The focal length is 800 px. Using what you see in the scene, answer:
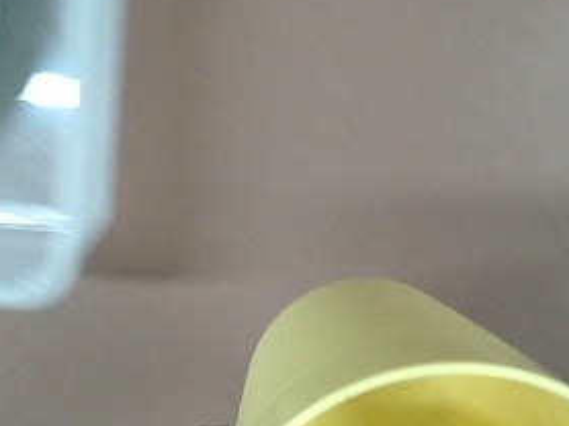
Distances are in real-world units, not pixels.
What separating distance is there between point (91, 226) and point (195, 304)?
5.2cm

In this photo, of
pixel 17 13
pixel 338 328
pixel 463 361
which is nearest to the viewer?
pixel 463 361

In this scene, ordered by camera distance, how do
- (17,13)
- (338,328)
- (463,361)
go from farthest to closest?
(17,13) > (338,328) > (463,361)

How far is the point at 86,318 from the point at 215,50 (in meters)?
0.120

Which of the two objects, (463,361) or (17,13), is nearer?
(463,361)

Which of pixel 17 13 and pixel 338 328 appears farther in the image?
pixel 17 13

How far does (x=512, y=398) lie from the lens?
0.197m

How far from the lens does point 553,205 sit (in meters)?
0.325

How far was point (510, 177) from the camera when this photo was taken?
0.324 m

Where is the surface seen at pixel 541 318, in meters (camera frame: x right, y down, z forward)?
(0.107, 0.044, 0.329)

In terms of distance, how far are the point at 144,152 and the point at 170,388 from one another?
0.097m

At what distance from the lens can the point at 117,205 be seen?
0.320 meters

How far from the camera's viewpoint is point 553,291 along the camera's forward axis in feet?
1.077

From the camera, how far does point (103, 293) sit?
0.323 m

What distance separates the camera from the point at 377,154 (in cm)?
32.1

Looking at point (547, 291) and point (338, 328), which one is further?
point (547, 291)

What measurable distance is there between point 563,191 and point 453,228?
0.048 metres

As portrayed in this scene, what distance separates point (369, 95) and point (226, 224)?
78 mm

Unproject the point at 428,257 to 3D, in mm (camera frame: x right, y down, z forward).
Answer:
(59, 18, 325)

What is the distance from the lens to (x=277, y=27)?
0.316 m

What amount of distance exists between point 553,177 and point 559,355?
0.244 feet

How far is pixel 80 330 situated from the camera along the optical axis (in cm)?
32.4

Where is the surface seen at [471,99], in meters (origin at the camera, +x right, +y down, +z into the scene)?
(0.076, -0.046, 0.321)
